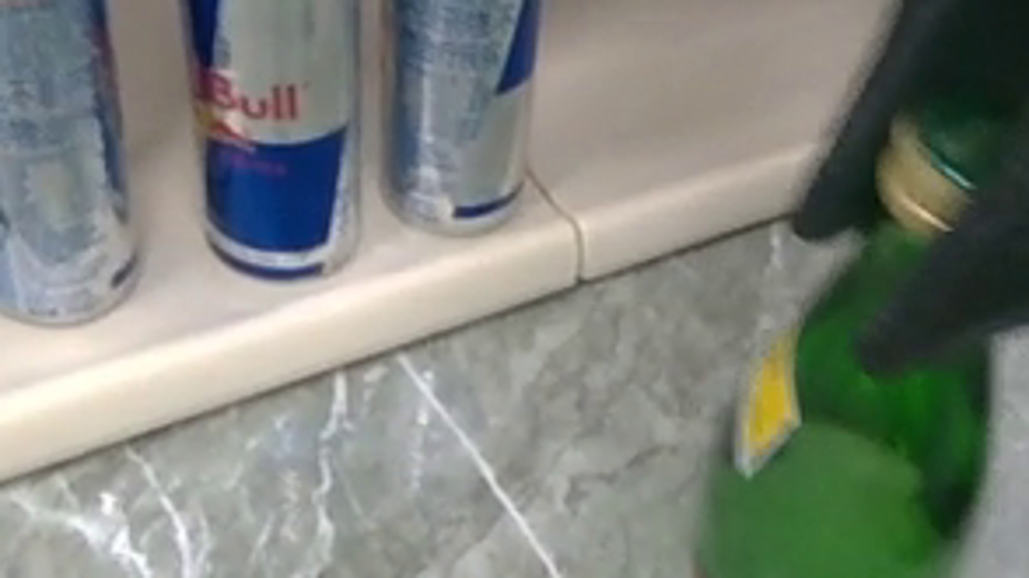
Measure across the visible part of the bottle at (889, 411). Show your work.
True size ≈ 5.2 cm
Opposite edges: (756, 367), (985, 443)
Size in the image = √((985 - 756)² + (443 - 367)²) = 241 px
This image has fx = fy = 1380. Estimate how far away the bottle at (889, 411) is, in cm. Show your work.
Depth = focal length · true size / size in the image = 1380 · 5.2 / 241 = 29.8 cm
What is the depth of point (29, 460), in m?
0.43
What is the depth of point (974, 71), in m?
0.24
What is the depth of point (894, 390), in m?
0.28
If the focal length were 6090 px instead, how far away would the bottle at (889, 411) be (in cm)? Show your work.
Depth = focal length · true size / size in the image = 6090 · 5.2 / 241 = 131.4 cm
